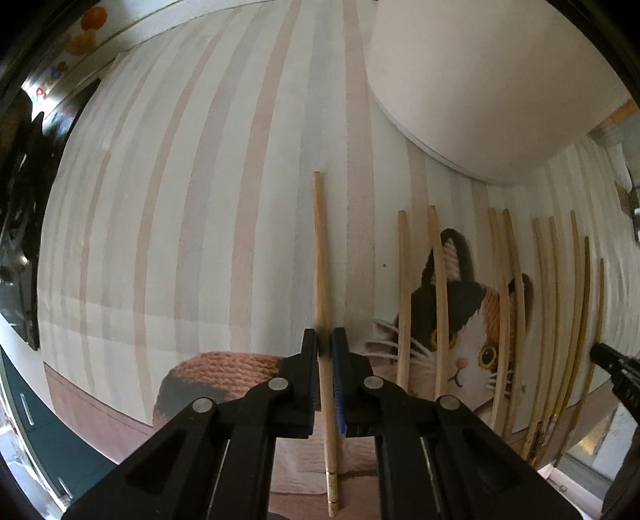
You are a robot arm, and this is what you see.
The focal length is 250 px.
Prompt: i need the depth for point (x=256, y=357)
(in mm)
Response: I'd estimate 127 millimeters.

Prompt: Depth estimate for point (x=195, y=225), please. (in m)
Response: I'd estimate 0.133 meters.

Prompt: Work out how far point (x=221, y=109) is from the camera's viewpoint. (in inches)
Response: It's about 5.5 inches away.

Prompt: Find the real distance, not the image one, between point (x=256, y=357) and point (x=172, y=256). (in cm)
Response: The distance is about 8.0 centimeters.

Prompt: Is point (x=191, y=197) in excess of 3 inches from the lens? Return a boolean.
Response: True

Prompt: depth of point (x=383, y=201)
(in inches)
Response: It's about 5.2 inches away.

